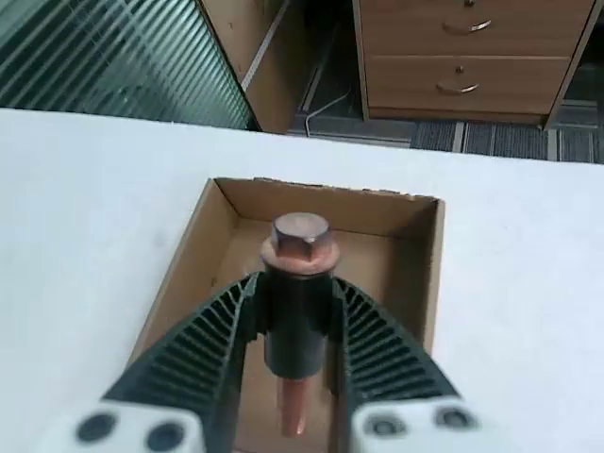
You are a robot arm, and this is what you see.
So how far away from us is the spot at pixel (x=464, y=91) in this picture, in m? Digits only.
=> 1.14
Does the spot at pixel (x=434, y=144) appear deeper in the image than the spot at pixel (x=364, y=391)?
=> yep
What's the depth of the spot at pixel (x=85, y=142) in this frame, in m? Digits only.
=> 0.43
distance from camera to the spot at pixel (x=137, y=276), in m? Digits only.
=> 0.33
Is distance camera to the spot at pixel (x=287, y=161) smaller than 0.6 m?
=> yep
